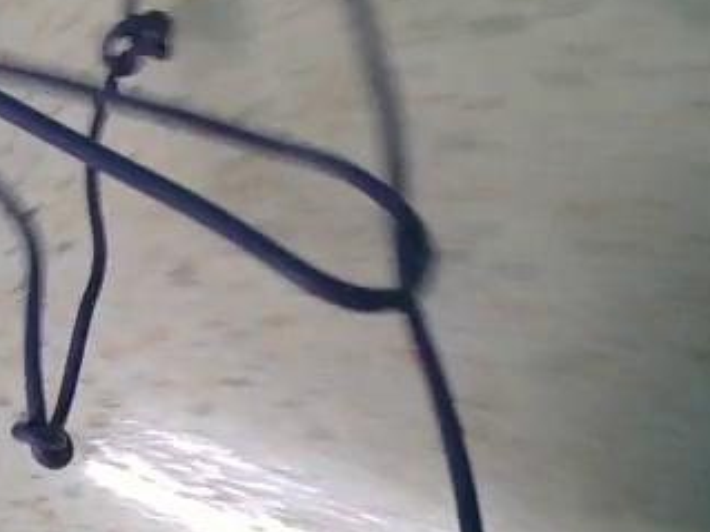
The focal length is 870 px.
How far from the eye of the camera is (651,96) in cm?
12.0

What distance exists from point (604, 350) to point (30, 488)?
10.3 cm

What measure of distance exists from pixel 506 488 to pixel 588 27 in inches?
2.73

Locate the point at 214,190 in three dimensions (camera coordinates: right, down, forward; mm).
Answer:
(-22, -12, 145)

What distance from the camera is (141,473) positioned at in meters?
0.152

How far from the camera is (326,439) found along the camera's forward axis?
0.459 feet

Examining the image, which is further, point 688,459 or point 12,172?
point 12,172

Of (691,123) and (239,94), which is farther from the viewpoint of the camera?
(239,94)

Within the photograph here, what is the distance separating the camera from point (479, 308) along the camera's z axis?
130 millimetres

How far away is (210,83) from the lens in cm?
14.4

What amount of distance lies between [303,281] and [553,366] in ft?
0.135

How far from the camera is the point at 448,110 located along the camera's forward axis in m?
0.130

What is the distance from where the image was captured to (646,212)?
0.121 metres

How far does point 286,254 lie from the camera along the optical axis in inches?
5.54

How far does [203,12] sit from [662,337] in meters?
0.088

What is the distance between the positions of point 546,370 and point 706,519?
32 mm

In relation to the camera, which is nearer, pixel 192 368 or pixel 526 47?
pixel 526 47

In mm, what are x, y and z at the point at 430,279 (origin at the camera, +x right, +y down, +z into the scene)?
(12, 2, 133)

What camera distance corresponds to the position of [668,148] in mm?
119

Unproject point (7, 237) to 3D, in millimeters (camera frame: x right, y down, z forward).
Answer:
(-59, -5, 159)

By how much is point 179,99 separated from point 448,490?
7.6 centimetres
